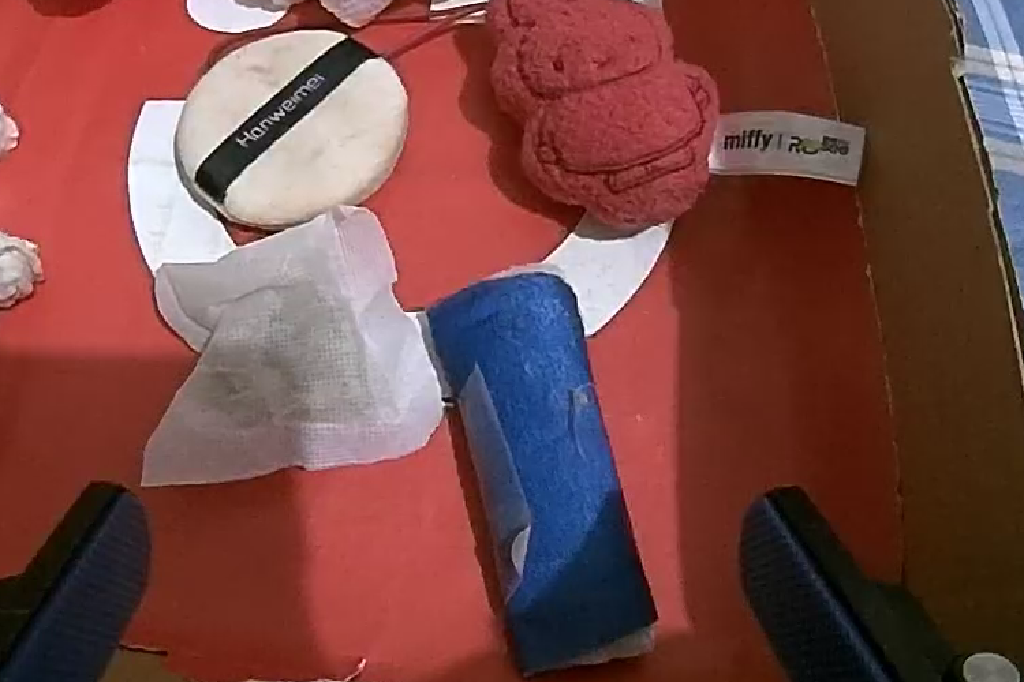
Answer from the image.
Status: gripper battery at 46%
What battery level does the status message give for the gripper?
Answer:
46%
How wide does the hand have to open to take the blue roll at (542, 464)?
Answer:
Approximately 2.5 cm.
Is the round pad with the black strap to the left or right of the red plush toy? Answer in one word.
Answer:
Left
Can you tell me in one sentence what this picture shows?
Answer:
A gripper is positioned over a red surface holding a round puff with a black strap, a red plush toy, a thin white pouch and a blue roll-shaped object.
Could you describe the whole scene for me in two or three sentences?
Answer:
Several soft items lie on a red surface with a white curved shape on it, including a cream puff, a red plush with a white tag, a whitish pouch and a blue roll. A brown cardboard edge runs along the right side, with blue and white checked fabric beyond it. Two dark gripper fingers reach in from the bottom corners.
